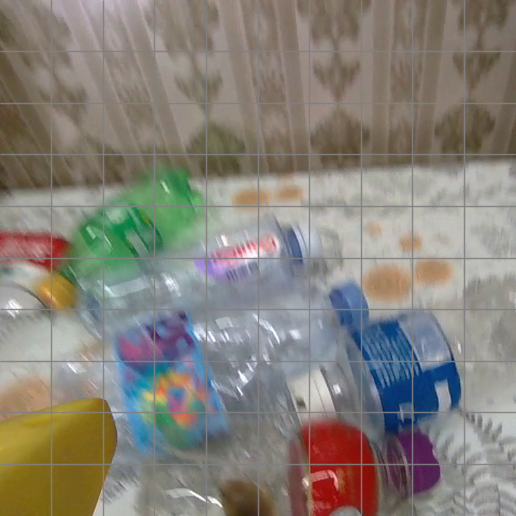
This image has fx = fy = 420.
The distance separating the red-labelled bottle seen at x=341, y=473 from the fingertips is 0.115 m.
